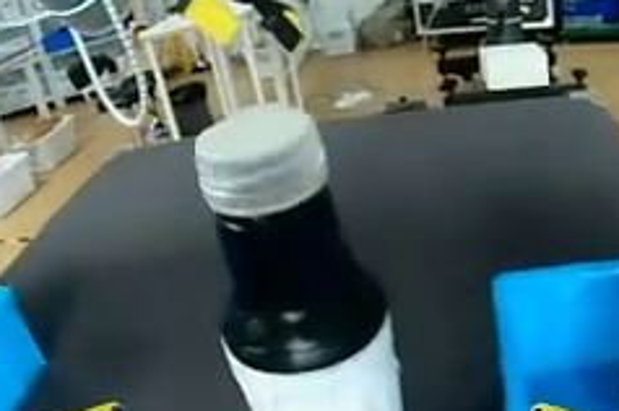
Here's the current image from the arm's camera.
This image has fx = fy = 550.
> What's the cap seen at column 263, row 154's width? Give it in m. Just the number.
0.039
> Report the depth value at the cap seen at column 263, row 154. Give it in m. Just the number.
0.156
